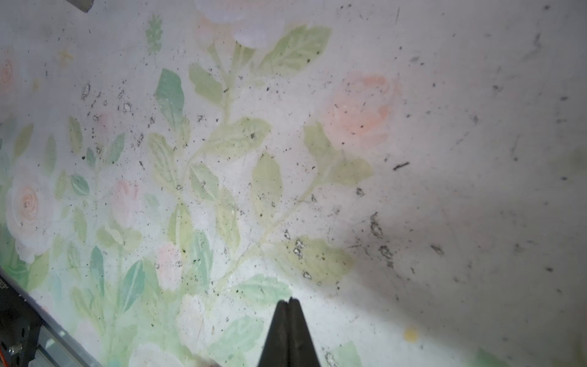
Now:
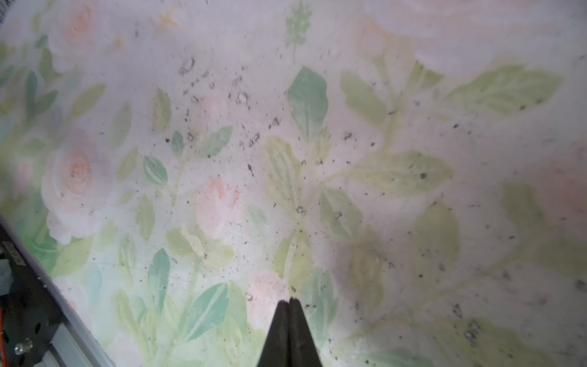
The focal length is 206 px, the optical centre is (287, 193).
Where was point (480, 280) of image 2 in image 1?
[298, 206]
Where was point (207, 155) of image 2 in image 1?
[112, 162]
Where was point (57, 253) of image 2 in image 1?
[28, 272]
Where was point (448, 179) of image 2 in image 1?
[269, 133]
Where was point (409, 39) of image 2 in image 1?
[229, 25]
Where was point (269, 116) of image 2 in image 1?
[147, 117]
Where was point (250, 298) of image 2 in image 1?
[158, 266]
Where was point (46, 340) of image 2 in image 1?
[33, 341]
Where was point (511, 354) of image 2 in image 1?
[323, 257]
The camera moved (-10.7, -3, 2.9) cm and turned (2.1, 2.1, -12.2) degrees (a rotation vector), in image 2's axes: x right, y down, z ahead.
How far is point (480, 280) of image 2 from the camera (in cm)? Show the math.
In image 1: (298, 206)
Lens distortion: small, but non-square pixels can throw off triangulation
Depth by eye ≈ 11.4 cm
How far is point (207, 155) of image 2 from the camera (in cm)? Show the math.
In image 1: (112, 162)
Lens distortion: small
Corrected for the turn = (112, 162) rotated by (-2.1, -2.1, 12.2) degrees = (110, 131)
Parallax in x = 110 - 207 = -97 px
Pixels from centre = 110 - 287 = -177 px
Depth = (focal length * move right - pixels from centre * move ahead) / parallax = (206 * (-10.7) - (-177) * 2.9) / (-97) = (-2204.2 - (-513.3)) / (-97) = -1690.9 / (-97) = 17.4 cm
